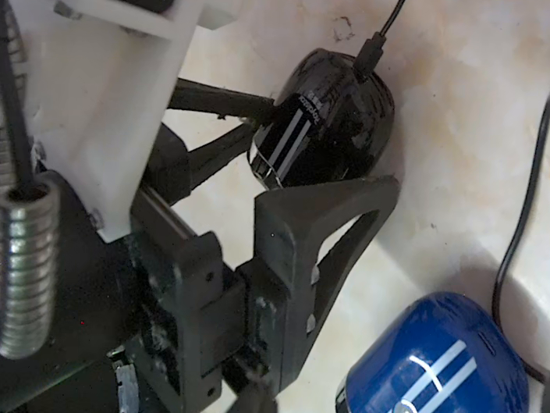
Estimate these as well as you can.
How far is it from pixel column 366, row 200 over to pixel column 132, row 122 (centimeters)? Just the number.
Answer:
8.4
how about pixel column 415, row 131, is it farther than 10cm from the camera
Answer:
yes
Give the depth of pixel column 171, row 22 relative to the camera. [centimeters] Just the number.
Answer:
14.6
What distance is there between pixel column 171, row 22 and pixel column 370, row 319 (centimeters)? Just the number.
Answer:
15.1
